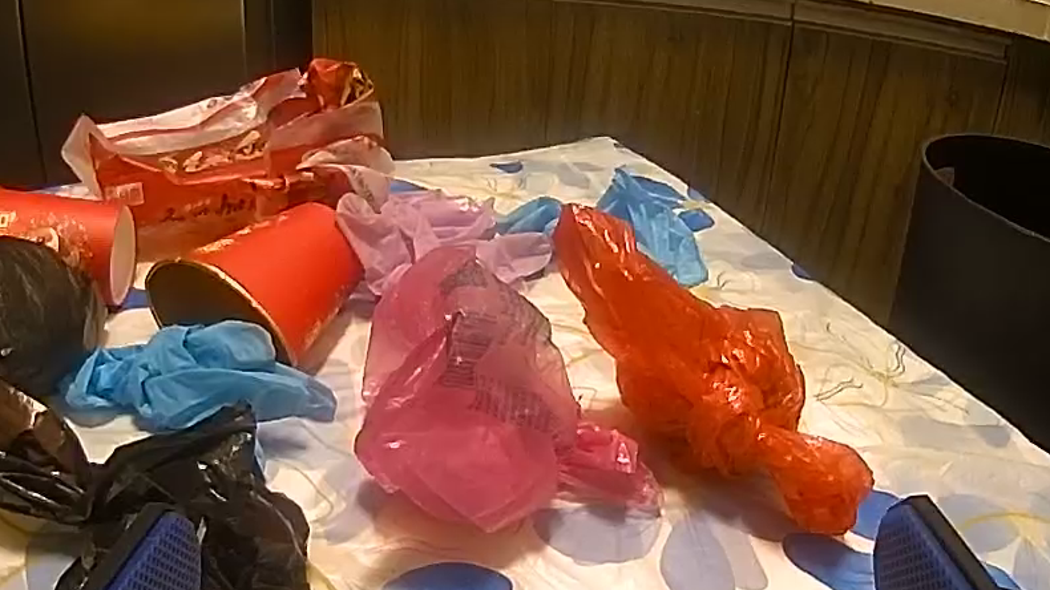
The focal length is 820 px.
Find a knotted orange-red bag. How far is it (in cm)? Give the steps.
Location: (709, 382)
Opposite edges: (571, 294), (871, 474)
Span in pixels = √((871 - 571)² + (474 - 294)²) = 350 px
Actual span ≈ 12.9 cm
Distance from the camera = focal length × actual span / span in pixels = 820 × 12.9 / 350 = 30.2 cm
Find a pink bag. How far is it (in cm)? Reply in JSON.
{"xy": [465, 408], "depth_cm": 25.4}
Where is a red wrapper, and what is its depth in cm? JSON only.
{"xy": [235, 165], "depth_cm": 42.9}
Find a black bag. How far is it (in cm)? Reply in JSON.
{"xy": [221, 558], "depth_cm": 19.5}
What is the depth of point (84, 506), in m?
0.231
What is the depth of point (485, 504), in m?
0.255
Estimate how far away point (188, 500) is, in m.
0.195
